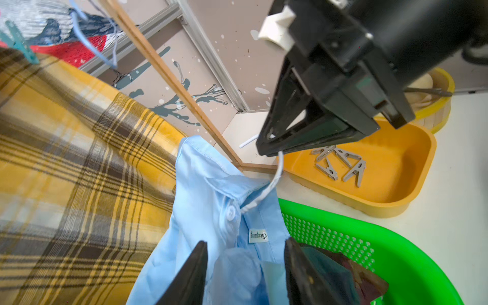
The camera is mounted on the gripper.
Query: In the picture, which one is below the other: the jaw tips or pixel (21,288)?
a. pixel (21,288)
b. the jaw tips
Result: a
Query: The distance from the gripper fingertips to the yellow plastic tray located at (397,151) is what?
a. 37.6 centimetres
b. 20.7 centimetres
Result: a
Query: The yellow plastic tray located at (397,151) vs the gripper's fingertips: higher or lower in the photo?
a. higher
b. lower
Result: a
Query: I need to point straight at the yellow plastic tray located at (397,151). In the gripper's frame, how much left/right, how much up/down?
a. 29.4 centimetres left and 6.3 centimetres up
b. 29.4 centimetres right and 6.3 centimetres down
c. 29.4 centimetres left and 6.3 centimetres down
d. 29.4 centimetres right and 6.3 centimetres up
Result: b
